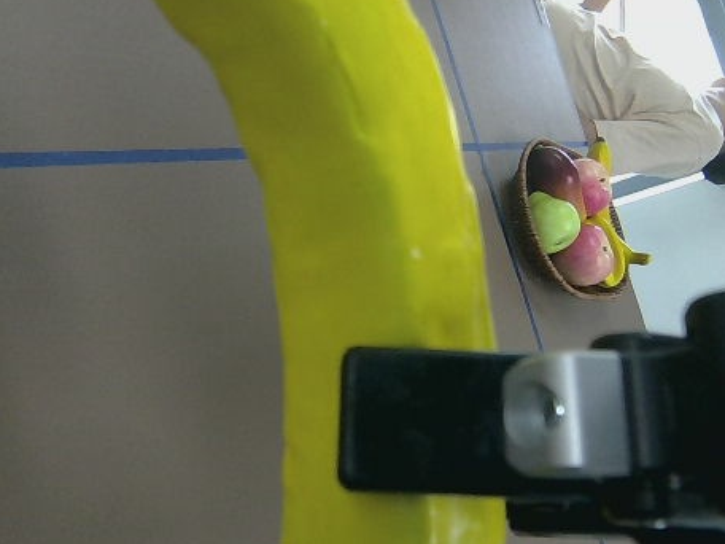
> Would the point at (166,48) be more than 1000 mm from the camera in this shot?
nope
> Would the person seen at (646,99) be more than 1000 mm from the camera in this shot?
yep
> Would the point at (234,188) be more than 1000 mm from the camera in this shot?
nope
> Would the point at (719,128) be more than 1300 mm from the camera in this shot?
yep
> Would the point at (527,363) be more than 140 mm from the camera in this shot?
nope
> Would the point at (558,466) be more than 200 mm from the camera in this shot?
nope
